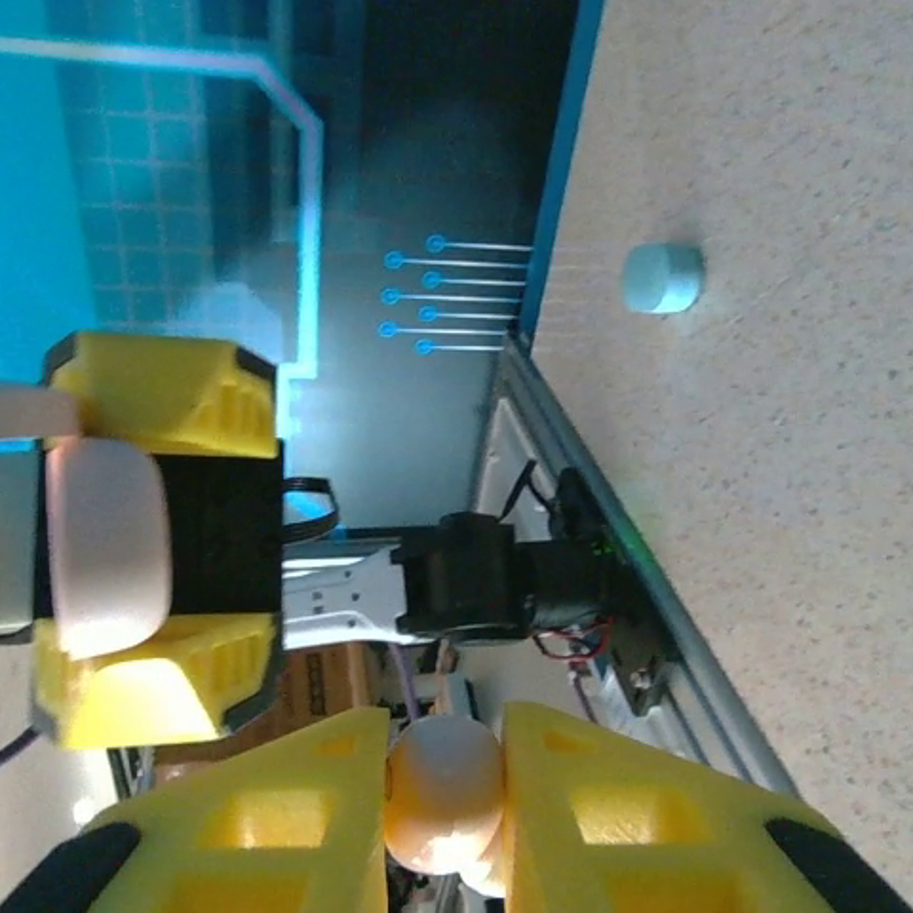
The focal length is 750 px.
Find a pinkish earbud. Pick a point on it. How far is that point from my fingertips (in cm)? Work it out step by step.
Where the fingertips would meet: at (447, 740), depth ≈ 9.3 cm
Pinkish earbud: at (444, 796), depth ≈ 8.2 cm
Ahead = object depth - fingertip depth = 8.2 - 9.3 = -1.1 cm
Right of the fingertips ≈ -0.1 cm
Down from the fingertips ≈ 0.2 cm
Total distance = sqrt(ahead^2 + right^2 + down^2) = sqrt((-1.1)^2 + (-0.1)^2 + 0.2^2) = 1.1 cm
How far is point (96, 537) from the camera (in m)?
0.121
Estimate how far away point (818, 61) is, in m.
0.335
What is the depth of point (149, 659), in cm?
13.8
